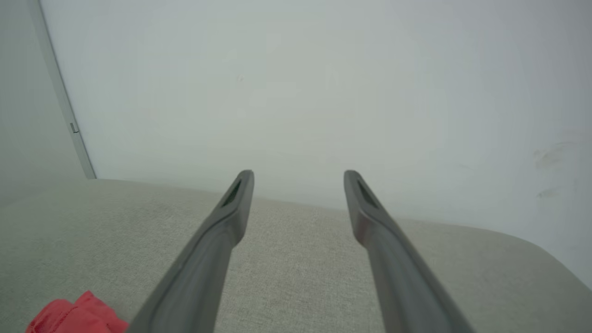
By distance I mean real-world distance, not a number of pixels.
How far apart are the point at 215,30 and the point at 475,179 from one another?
2.408 feet

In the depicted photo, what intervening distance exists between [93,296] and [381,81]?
0.60 m

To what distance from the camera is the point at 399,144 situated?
1.788ft

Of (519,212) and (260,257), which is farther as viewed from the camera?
(519,212)

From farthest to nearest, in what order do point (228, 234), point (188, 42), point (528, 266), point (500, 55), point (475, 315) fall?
1. point (188, 42)
2. point (500, 55)
3. point (528, 266)
4. point (475, 315)
5. point (228, 234)

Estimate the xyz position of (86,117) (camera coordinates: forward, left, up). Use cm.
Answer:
(78.0, 74.2, 17.0)

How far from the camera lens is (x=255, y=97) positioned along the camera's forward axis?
1.957ft

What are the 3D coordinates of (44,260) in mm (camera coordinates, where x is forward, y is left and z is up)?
(309, 365, -139)

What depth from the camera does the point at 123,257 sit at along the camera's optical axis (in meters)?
0.32

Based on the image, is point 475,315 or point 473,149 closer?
point 475,315

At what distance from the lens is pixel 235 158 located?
671 mm

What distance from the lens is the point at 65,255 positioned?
0.32 metres

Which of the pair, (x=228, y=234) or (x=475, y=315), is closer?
(x=228, y=234)

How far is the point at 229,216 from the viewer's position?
8.0 cm

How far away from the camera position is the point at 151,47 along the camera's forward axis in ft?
2.04

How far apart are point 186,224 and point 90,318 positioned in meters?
0.20

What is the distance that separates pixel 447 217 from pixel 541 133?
0.27m

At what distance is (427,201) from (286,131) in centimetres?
40.4

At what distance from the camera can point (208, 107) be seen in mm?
641

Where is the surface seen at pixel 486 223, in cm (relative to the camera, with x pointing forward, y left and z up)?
(55.4, -48.1, -14.7)

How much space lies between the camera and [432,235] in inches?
15.31

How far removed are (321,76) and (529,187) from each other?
1.817ft

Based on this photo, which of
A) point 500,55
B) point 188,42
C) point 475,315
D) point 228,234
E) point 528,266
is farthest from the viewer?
point 188,42
